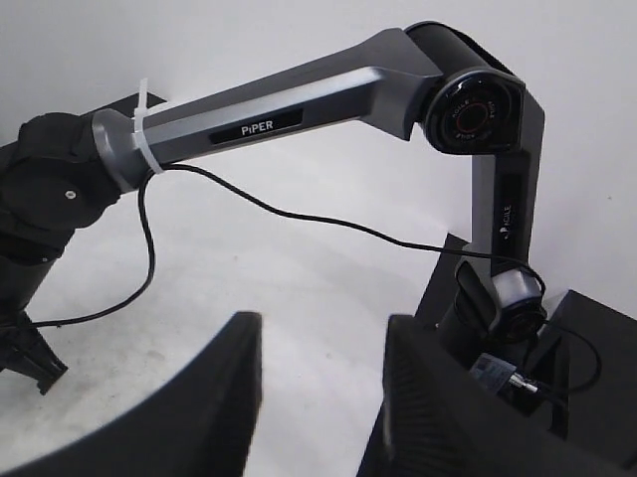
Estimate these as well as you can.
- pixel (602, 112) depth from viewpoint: 64 cm.
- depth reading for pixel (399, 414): 11 cm.
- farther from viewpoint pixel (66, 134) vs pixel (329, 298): Pixel (329, 298).
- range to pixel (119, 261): 61 cm.
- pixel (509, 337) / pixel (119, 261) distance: 45 cm.
